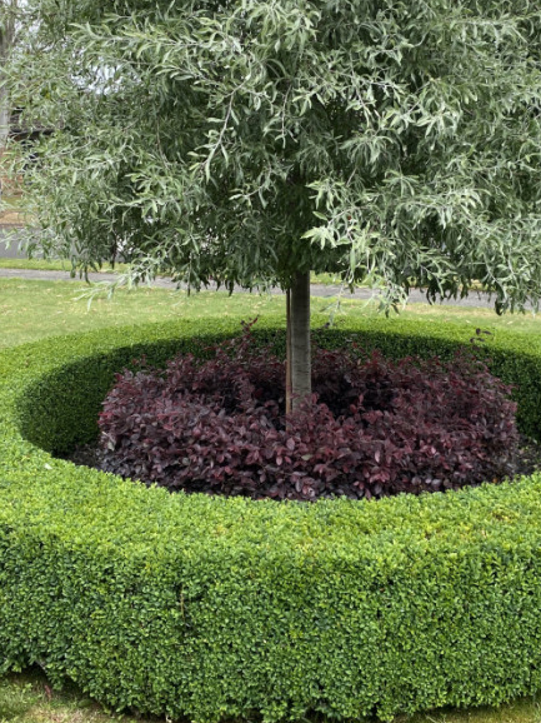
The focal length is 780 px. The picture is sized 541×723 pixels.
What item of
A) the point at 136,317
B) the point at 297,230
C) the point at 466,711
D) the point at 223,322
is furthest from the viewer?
the point at 136,317

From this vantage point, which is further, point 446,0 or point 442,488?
point 442,488

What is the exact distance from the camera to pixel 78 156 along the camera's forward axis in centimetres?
430

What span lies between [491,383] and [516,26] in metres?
2.65

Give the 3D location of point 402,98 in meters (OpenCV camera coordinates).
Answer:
(0.66, -1.31, 3.81)

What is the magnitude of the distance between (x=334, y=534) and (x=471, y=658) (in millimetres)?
804

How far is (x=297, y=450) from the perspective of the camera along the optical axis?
4.92m

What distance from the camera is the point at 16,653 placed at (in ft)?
12.6

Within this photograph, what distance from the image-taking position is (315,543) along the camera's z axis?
3.48m

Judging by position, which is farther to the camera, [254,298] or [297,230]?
[254,298]

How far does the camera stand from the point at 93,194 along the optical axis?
4051 mm

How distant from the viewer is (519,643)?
139 inches

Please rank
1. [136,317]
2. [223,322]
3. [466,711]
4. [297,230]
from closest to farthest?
1. [466,711]
2. [297,230]
3. [223,322]
4. [136,317]

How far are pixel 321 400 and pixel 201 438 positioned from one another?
4.43 ft

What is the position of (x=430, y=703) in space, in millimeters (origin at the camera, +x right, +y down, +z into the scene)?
(711, 1509, 3530)

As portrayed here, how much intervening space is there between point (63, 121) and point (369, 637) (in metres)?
3.25

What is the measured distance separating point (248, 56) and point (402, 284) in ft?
4.58

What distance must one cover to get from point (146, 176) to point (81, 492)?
5.37 feet

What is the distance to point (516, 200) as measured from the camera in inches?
160

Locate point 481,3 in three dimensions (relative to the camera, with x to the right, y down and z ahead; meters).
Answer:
(1.17, -1.99, 4.21)

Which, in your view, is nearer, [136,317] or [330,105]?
[330,105]

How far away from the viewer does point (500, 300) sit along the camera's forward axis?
170 inches

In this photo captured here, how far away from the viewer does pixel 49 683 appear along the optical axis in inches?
154
